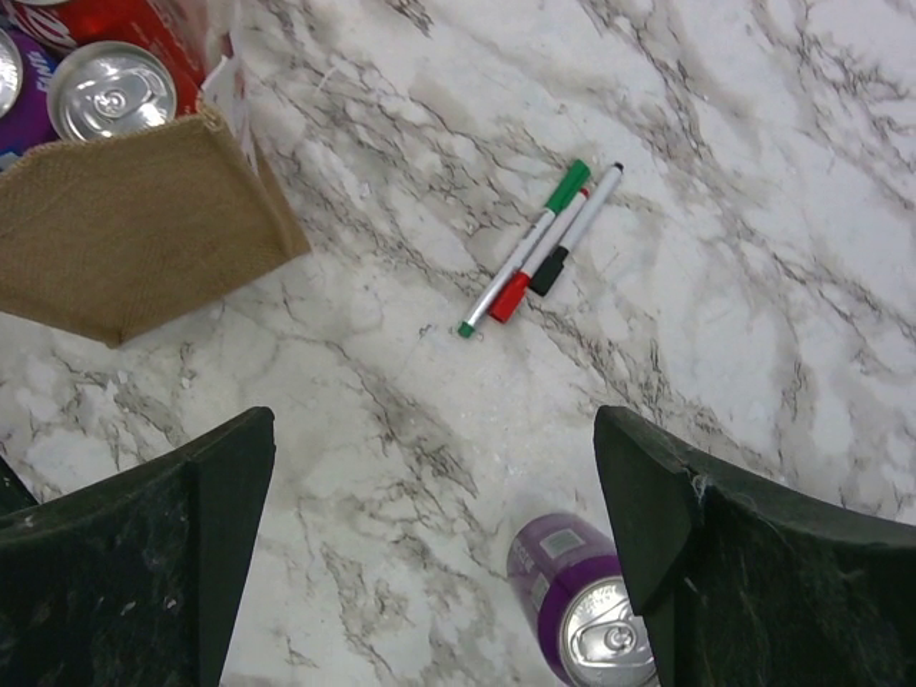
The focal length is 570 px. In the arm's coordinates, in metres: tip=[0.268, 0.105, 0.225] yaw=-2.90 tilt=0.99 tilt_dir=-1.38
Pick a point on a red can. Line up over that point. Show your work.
Red can: pixel (65, 25)
Going straight down, the gripper lands at: (419, 410)
Offset right in the picture ≈ -0.163 m
Offset up in the picture ≈ 0.174 m
Picture right, in the arm's axes = (cos(yaw), sin(yaw)) = (cos(-2.90), sin(-2.90)) = (-0.971, -0.239)
Picture up, in the arm's axes = (-sin(yaw), cos(yaw)) = (0.239, -0.971)
Move = offset right × picture right + offset up × picture up = -0.163 × (-0.971, -0.239) + 0.174 × (0.239, -0.971) = (0.200, -0.130) m
Target = tip + move = (0.268, 0.105) + (0.200, -0.130) = (0.468, -0.025) m
Distance to move = √(0.200² + (-0.130)²) = 0.239 m
Lined up before moving (within 0.02 m)? 0.239 ≥ 0.02, so no
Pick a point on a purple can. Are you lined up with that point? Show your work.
Purple can: pixel (561, 566)
Going straight down, the gripper lands at: (419, 410)
Offset right in the picture ≈ 0.065 m
Offset up in the picture ≈ -0.074 m
Picture right, in the arm's axes = (cos(yaw), sin(yaw)) = (cos(-2.90), sin(-2.90)) = (-0.971, -0.239)
Picture up, in the arm's axes = (-sin(yaw), cos(yaw)) = (0.239, -0.971)
Move = offset right × picture right + offset up × picture up = 0.065 × (-0.971, -0.239) + (-0.074) × (0.239, -0.971) = (-0.081, 0.056) m
Target = tip + move = (0.268, 0.105) + (-0.081, 0.056) = (0.187, 0.161) m
Distance to move = √((-0.081)² + 0.056²) = 0.098 m
Lined up (within 0.02 m)? 0.098 ≥ 0.02, so no
